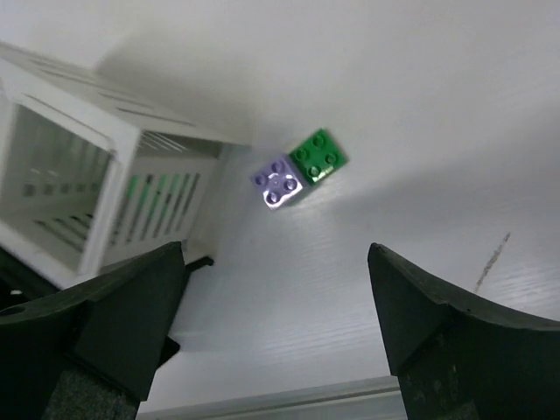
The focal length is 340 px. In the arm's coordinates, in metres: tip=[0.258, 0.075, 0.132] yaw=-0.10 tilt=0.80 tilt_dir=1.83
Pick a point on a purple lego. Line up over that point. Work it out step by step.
Purple lego: at (280, 185)
Where the gripper would land: (338, 210)
Gap right in the image ≈ -0.037 m
Gap up in the image ≈ 0.021 m
Image right, in the arm's axes = (cos(yaw), sin(yaw)) = (cos(-0.10), sin(-0.10)) = (0.995, -0.100)
Image up, in the arm's axes = (-sin(yaw), cos(yaw)) = (0.100, 0.995)
Move = gap right × image right + gap up × image up = -0.037 × (0.995, -0.100) + 0.021 × (0.100, 0.995) = (-0.035, 0.025) m
Target = tip + move = (0.258, 0.075) + (-0.035, 0.025) = (0.223, 0.100) m
Distance to move = √((-0.035)² + 0.025²) = 0.043 m
Lined up before the move (within 0.02 m)? 0.043 ≥ 0.02, so no
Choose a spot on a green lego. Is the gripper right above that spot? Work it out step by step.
Green lego: at (318, 156)
Where the gripper would land: (338, 210)
Gap right in the image ≈ -0.015 m
Gap up in the image ≈ 0.043 m
Image right, in the arm's axes = (cos(yaw), sin(yaw)) = (cos(-0.10), sin(-0.10)) = (0.995, -0.100)
Image up, in the arm's axes = (-sin(yaw), cos(yaw)) = (0.100, 0.995)
Move = gap right × image right + gap up × image up = -0.015 × (0.995, -0.100) + 0.043 × (0.100, 0.995) = (-0.011, 0.044) m
Target = tip + move = (0.258, 0.075) + (-0.011, 0.044) = (0.247, 0.119) m
Distance to move = √((-0.011)² + 0.044²) = 0.045 m
Lined up (within 0.02 m)? 0.045 ≥ 0.02, so no
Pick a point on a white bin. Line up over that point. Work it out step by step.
White bin: at (87, 176)
Where the gripper would land: (338, 210)
Gap right in the image ≈ -0.173 m
Gap up in the image ≈ 0.028 m
Image right, in the arm's axes = (cos(yaw), sin(yaw)) = (cos(-0.10), sin(-0.10)) = (0.995, -0.100)
Image up, in the arm's axes = (-sin(yaw), cos(yaw)) = (0.100, 0.995)
Move = gap right × image right + gap up × image up = -0.173 × (0.995, -0.100) + 0.028 × (0.100, 0.995) = (-0.169, 0.045) m
Target = tip + move = (0.258, 0.075) + (-0.169, 0.045) = (0.089, 0.120) m
Distance to move = √((-0.169)² + 0.045²) = 0.175 m
Lined up before the move (within 0.02 m)? 0.175 ≥ 0.02, so no
